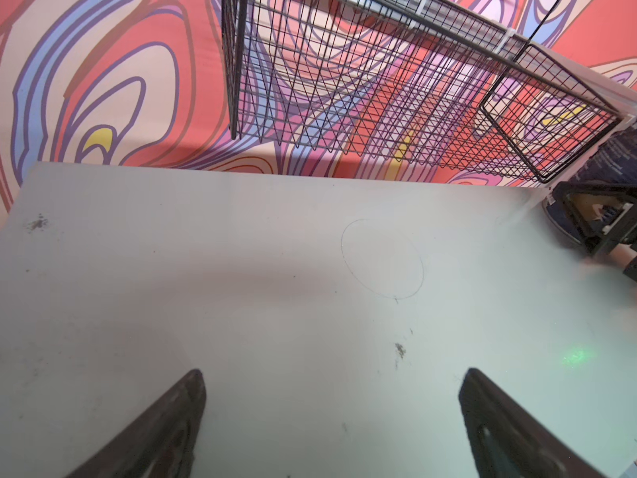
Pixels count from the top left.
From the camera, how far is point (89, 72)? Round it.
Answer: About 29 cm
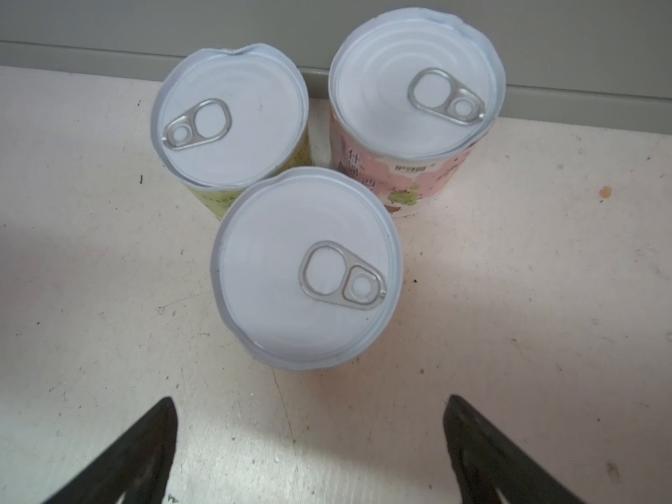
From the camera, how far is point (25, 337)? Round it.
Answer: About 16 cm
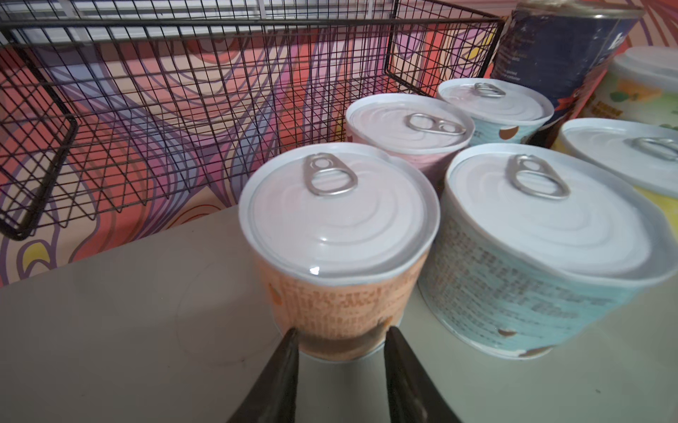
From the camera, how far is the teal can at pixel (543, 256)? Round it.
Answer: About 8 cm
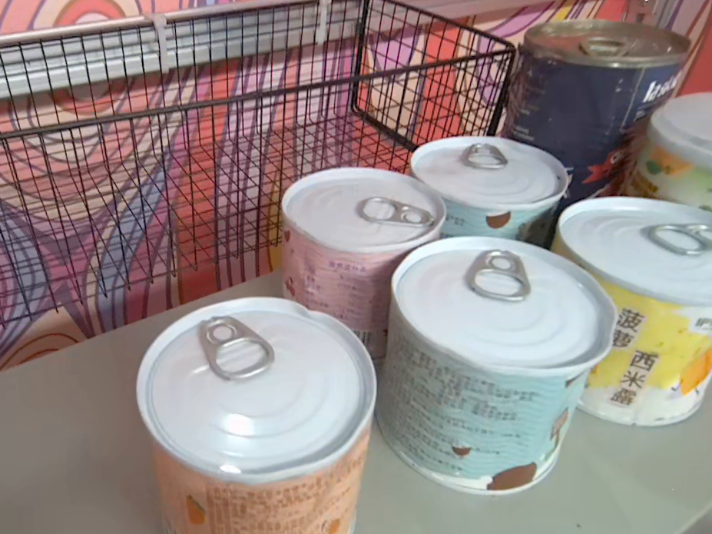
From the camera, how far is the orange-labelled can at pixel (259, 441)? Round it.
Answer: About 14 cm
